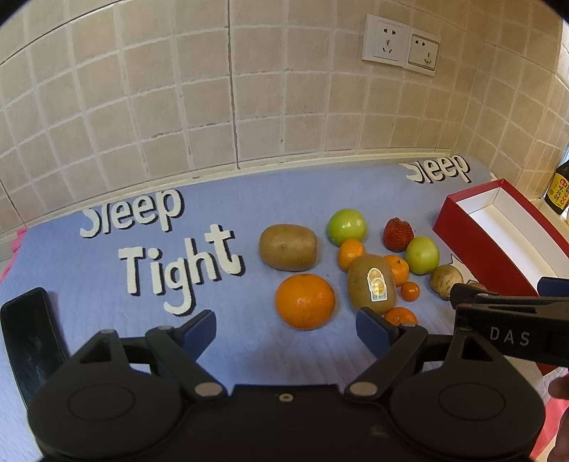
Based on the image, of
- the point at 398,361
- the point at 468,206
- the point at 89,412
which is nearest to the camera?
the point at 89,412

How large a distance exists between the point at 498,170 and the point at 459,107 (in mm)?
165

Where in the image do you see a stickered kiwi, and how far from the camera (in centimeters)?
(372,281), 25.1 centimeters

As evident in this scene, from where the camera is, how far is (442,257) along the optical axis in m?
0.331

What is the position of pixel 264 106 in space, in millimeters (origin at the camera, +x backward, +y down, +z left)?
(-358, -213, 31)

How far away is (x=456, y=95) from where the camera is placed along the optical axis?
0.412 meters

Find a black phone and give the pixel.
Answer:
(30,348)

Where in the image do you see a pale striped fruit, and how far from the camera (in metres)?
[445, 281], 0.272 metres

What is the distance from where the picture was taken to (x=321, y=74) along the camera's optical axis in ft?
1.118

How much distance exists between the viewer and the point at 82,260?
0.295m

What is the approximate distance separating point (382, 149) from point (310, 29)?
0.909 ft

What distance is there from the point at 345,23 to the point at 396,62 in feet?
0.377

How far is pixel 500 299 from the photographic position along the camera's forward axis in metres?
0.095

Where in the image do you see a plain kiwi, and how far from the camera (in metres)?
[288, 247], 0.289 metres

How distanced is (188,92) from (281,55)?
0.460ft

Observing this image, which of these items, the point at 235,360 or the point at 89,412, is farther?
the point at 235,360

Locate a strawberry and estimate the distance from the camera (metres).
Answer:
(398, 235), 0.324 metres

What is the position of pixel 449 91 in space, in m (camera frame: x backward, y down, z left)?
(-0.405, -0.326, -0.345)

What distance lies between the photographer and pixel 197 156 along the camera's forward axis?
1.263 ft

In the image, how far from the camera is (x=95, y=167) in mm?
325

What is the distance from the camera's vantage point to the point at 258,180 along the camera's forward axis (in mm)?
416

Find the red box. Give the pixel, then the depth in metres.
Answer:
(473, 245), 0.300 metres
